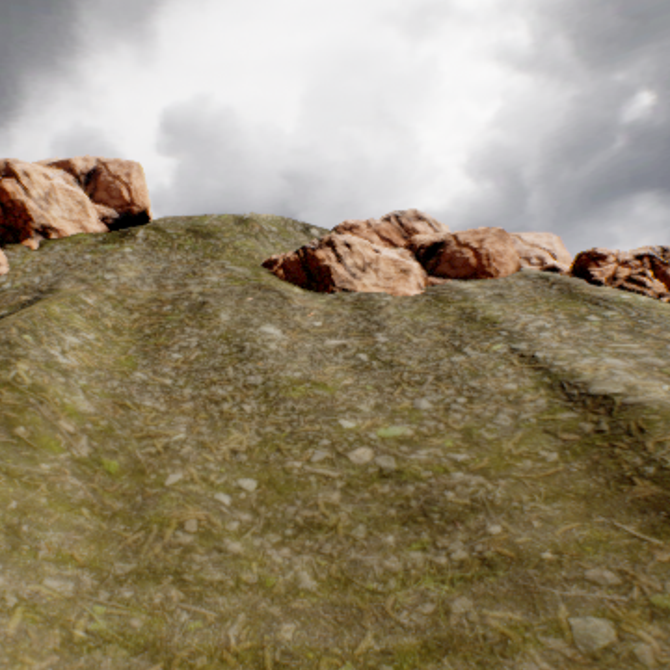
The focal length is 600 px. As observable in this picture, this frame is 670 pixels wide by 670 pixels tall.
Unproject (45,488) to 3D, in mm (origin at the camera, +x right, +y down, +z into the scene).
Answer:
(-12378, 6511, 24746)

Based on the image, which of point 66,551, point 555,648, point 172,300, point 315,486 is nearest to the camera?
point 555,648

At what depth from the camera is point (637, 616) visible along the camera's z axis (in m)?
18.4

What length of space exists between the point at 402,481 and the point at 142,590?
11.9 metres

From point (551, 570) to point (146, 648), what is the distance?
43.7ft

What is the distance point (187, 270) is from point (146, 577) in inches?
1729

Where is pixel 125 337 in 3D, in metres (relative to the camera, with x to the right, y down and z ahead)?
(-15.85, 0.17, 43.72)

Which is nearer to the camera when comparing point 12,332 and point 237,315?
point 12,332

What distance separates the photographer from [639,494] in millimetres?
23749

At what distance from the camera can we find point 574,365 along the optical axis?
116 ft

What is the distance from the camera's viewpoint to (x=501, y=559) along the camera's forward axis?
21639mm

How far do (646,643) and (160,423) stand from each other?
2385 cm

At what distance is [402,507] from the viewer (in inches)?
998

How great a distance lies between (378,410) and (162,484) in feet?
41.0

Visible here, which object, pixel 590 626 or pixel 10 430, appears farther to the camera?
pixel 10 430

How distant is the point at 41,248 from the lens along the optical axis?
65.3m

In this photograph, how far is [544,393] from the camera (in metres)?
33.0

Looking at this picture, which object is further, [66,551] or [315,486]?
[315,486]

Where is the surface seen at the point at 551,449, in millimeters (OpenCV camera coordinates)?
(9690, 5126, 28068)

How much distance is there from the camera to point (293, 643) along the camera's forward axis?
61.8 ft

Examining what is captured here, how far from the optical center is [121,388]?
35.3 m

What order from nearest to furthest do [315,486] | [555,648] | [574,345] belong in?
[555,648], [315,486], [574,345]

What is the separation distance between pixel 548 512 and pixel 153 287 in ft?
141
